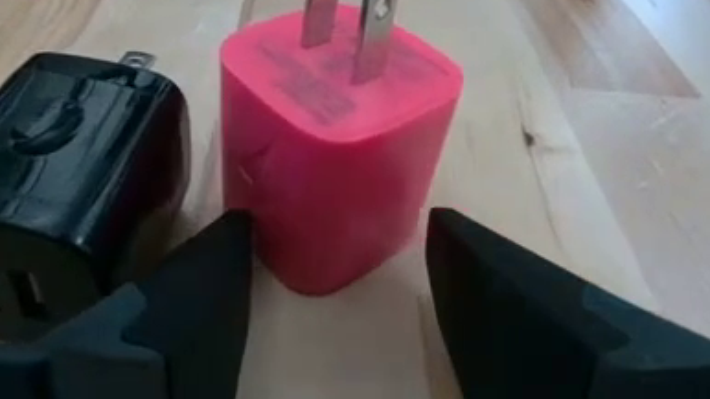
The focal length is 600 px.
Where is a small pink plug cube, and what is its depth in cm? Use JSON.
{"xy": [339, 146], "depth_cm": 8.4}
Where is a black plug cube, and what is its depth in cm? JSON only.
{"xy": [48, 193], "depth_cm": 8.0}
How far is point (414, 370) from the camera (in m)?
0.10
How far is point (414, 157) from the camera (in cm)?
9.5
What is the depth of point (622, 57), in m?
0.18
